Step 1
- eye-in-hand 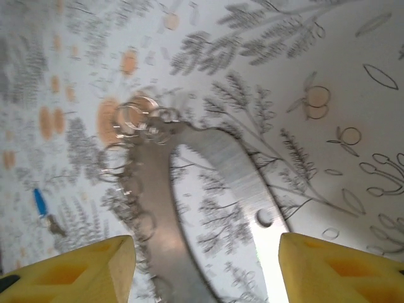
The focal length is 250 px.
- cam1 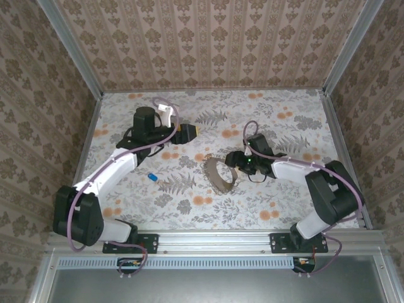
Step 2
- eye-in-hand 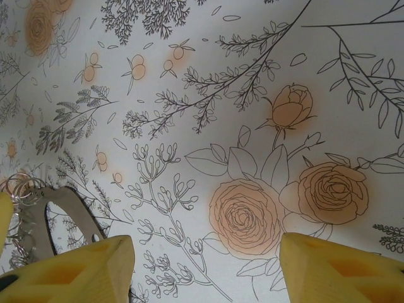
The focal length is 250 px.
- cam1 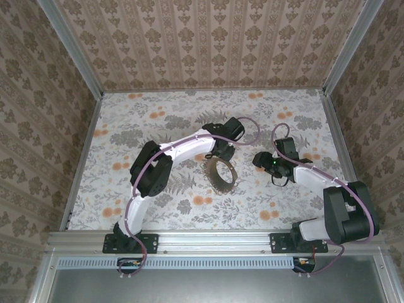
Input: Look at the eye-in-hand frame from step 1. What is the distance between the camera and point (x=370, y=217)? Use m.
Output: 0.093 m
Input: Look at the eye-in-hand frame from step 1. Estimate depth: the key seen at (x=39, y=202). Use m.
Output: 0.334 m
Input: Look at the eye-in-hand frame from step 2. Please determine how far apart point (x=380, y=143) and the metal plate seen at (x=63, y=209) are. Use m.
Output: 0.215 m
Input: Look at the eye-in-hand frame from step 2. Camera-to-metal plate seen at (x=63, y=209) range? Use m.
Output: 0.199 m
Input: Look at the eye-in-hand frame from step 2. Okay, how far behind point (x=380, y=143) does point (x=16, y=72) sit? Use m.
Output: 0.133 m
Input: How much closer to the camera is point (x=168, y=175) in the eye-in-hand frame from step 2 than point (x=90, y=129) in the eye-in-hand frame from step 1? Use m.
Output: 0.082 m
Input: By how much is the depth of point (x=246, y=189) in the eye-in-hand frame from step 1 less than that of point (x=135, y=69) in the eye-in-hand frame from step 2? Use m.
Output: 0.023 m
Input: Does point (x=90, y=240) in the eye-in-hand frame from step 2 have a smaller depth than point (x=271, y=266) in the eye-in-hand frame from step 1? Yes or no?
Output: No
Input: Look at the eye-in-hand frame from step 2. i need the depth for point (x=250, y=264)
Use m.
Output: 0.121 m
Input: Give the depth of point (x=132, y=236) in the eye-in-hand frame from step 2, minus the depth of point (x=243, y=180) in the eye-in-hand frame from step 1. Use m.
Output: 0.035 m
